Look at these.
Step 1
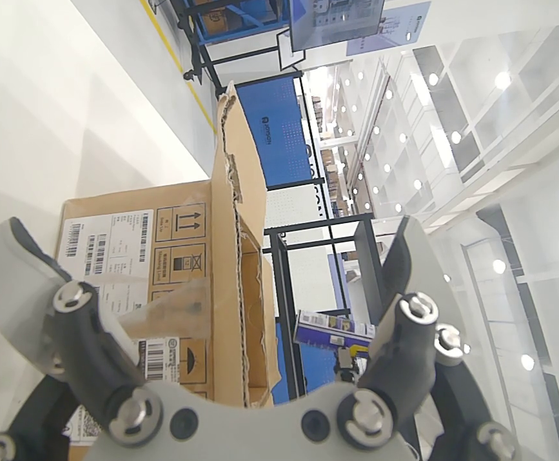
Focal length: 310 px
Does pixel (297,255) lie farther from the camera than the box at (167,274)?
yes
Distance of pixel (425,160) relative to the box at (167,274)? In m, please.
5.79 m
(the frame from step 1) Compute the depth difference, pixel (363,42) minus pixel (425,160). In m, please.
-1.94 m
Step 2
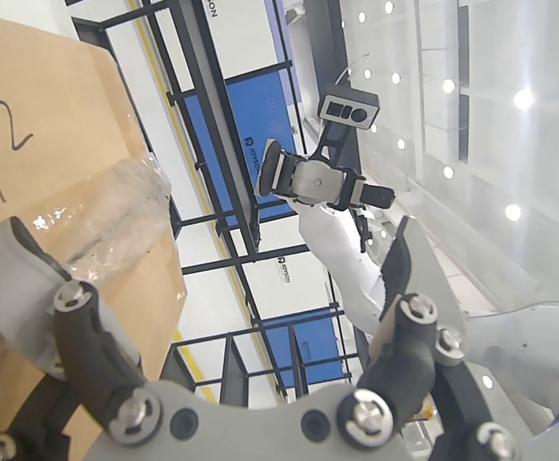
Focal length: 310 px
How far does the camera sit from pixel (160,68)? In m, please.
2.73 m
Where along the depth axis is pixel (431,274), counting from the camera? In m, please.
0.10 m
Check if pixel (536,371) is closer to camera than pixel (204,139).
yes
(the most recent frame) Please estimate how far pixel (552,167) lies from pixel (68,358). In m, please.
4.98 m
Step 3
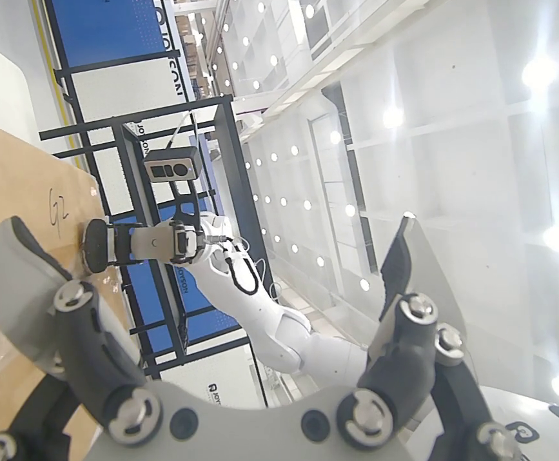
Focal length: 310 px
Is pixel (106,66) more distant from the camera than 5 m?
no
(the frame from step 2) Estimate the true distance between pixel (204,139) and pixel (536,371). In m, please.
2.94 m
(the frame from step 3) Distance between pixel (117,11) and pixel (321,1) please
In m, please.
3.09 m
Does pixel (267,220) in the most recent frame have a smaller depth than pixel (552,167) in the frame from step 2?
no
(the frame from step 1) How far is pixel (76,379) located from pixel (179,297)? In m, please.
0.18 m
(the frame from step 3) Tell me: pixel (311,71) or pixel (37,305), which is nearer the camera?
pixel (37,305)
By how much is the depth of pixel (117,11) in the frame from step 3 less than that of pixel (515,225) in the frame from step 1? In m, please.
2.20 m
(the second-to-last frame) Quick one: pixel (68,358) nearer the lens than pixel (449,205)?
yes
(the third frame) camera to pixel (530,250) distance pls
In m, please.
3.97 m
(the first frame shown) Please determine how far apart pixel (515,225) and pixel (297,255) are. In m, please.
3.60 m
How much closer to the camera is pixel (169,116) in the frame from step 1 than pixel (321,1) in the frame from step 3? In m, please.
2.05 m
